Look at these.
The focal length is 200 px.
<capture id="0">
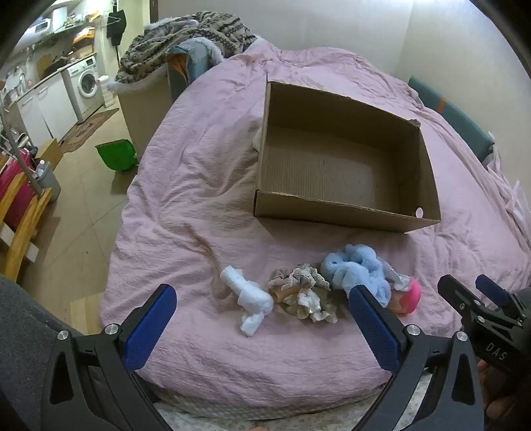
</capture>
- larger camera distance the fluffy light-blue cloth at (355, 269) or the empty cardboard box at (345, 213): The empty cardboard box.
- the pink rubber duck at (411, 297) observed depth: 192 mm.
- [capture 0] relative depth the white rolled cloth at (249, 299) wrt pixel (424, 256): -65 mm.
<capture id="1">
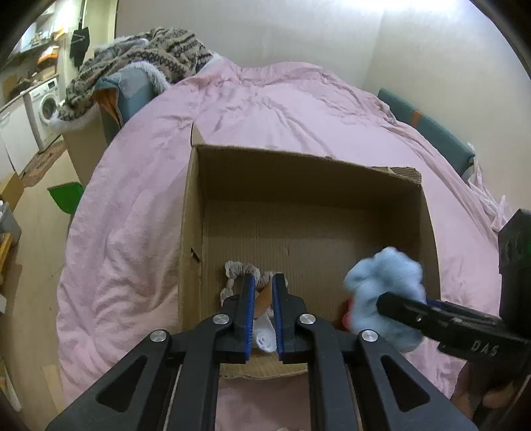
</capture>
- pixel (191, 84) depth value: 587 mm.
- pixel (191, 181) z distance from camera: 151 mm.
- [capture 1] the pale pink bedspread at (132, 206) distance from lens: 275 mm.
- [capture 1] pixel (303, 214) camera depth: 274 mm.
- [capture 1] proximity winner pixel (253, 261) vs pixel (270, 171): Pixel (270, 171).
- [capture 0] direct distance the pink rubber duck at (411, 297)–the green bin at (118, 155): 1280 mm.
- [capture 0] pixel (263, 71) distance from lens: 743 mm.
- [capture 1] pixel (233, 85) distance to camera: 816 mm.
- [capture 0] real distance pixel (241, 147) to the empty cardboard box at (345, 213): 241 mm.
